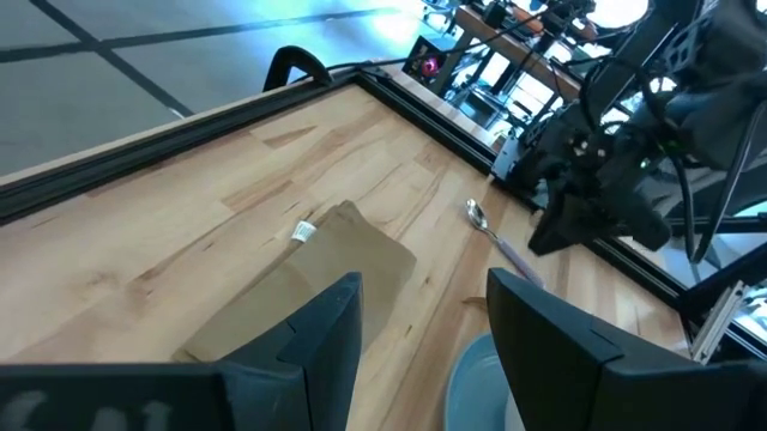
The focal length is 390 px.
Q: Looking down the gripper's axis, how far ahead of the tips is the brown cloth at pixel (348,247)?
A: Roughly 11.1 inches
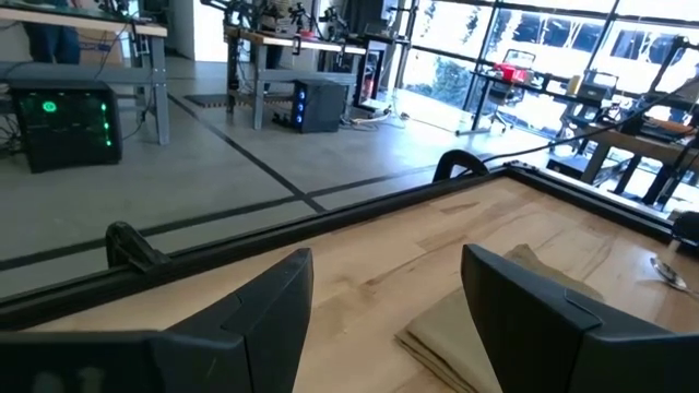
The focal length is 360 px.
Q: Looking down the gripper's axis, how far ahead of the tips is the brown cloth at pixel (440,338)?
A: Roughly 5.7 inches
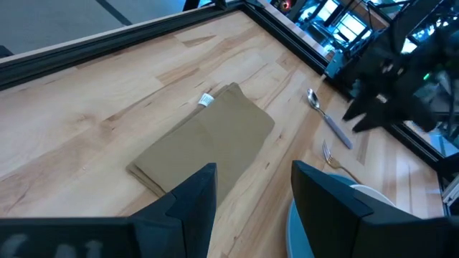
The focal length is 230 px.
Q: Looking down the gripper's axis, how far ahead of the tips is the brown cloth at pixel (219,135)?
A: Roughly 9.2 inches
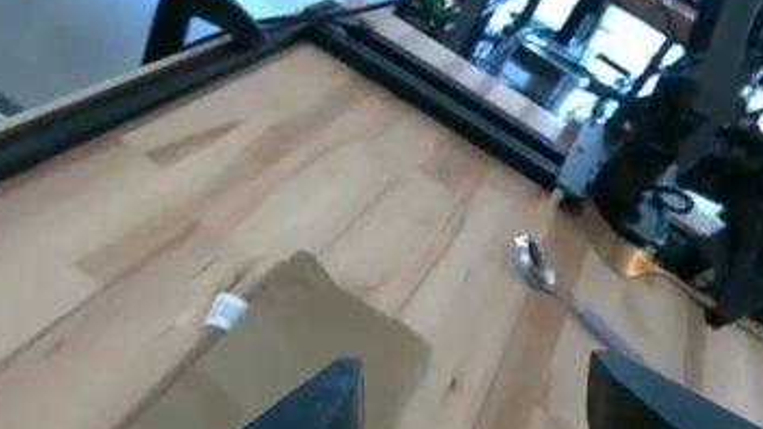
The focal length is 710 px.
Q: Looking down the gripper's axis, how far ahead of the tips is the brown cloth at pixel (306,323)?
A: Roughly 11.4 inches
